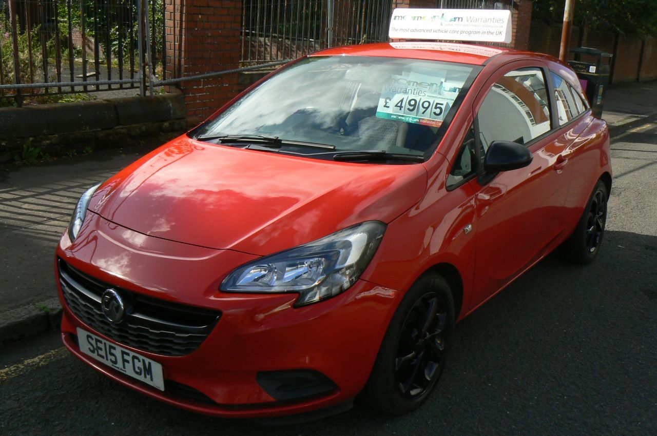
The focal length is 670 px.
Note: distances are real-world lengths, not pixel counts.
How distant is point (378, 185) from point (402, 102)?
790 millimetres

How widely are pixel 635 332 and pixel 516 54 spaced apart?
1913mm

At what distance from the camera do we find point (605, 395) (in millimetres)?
3395

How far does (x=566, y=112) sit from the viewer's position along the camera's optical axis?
4.77 meters

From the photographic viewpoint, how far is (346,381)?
268cm

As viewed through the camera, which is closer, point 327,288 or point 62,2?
point 327,288

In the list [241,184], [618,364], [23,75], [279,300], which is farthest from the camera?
[23,75]

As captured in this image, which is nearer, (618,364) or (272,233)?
(272,233)

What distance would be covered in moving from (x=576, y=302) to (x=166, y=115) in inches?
201

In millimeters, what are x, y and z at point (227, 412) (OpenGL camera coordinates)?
(-391, -753, -2596)

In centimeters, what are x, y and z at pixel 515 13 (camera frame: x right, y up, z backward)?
(423, 464, -1516)

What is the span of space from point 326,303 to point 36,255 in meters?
2.76

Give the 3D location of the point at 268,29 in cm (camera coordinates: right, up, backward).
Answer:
(-82, 260, -921)

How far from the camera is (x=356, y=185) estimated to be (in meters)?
3.01

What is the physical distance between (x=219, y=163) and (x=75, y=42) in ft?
14.4

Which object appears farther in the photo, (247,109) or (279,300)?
(247,109)

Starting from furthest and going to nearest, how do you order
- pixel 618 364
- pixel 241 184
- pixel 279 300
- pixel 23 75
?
pixel 23 75, pixel 618 364, pixel 241 184, pixel 279 300

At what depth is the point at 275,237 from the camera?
2.69 metres

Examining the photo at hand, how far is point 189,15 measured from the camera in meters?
7.72

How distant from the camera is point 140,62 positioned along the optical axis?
7504mm

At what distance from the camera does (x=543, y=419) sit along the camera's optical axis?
10.3 ft

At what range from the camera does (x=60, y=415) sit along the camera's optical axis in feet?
9.85

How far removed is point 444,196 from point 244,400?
52.2 inches
